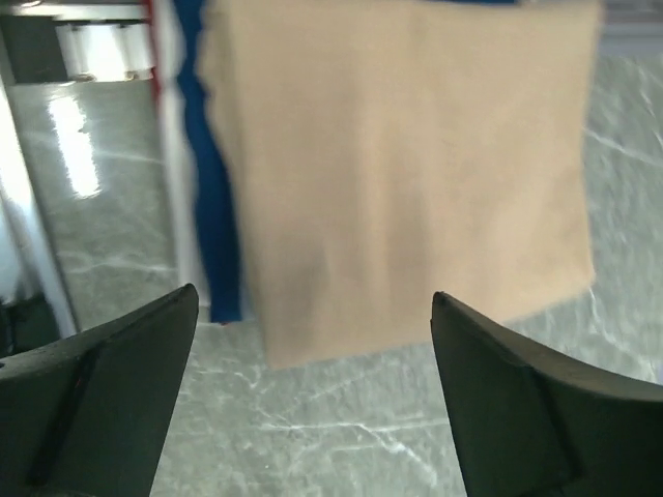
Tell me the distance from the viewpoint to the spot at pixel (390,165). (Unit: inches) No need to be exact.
9 in
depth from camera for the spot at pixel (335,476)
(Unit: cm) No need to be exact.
43 cm
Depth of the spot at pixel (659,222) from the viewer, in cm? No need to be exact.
51 cm
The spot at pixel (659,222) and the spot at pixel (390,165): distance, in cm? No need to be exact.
48 cm
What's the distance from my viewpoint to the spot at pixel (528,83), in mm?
240 mm
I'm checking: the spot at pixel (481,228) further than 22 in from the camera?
no
